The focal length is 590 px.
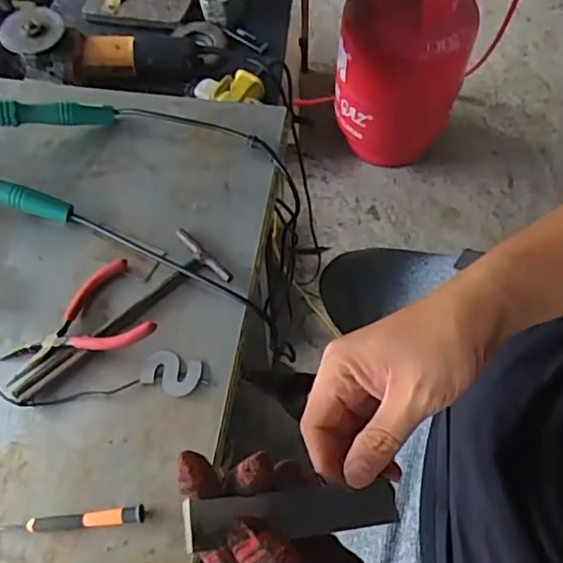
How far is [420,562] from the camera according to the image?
0.438 meters

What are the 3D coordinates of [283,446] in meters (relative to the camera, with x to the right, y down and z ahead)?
(0.005, 0.355, 1.265)

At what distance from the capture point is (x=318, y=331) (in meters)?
1.377

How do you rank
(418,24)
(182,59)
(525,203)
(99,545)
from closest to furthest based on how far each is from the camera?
(99,545)
(182,59)
(418,24)
(525,203)

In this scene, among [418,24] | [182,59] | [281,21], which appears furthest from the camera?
[418,24]

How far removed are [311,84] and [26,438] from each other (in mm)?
1504

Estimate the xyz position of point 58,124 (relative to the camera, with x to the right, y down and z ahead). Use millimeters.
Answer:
(-247, -173, 659)

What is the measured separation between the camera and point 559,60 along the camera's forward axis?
70.71 inches

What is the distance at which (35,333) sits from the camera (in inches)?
22.65

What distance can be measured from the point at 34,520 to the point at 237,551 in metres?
0.273

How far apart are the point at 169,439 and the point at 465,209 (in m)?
1.231

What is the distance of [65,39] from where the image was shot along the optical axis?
2.889ft

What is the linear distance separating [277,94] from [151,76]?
19.6 cm

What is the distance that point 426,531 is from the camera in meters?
0.444

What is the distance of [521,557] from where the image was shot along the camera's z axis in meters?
0.397

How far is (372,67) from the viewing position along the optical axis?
1277mm

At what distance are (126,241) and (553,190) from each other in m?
1.301

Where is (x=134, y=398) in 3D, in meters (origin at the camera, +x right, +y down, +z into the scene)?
(-0.134, 0.107, 0.534)

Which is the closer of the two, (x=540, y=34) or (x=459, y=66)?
(x=459, y=66)

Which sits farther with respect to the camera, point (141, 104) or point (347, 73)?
point (347, 73)

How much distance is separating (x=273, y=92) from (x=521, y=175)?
0.917 meters

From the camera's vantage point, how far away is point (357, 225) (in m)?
1.514

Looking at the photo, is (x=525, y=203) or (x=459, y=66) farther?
(x=525, y=203)
